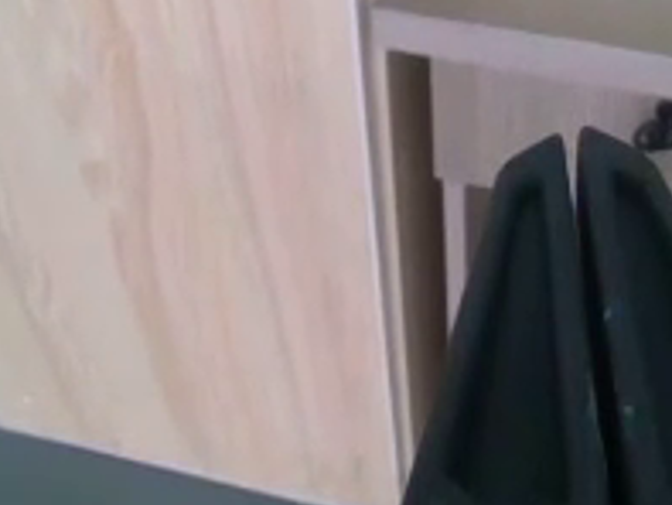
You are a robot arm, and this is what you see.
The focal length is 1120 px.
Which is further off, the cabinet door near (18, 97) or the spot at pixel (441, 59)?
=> cabinet door near (18, 97)
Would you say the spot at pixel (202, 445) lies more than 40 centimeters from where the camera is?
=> yes
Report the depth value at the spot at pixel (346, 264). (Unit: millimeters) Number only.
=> 690
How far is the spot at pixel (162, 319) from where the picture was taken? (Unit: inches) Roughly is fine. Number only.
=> 31
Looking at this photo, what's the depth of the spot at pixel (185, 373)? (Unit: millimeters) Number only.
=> 838
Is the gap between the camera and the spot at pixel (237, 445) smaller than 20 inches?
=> no
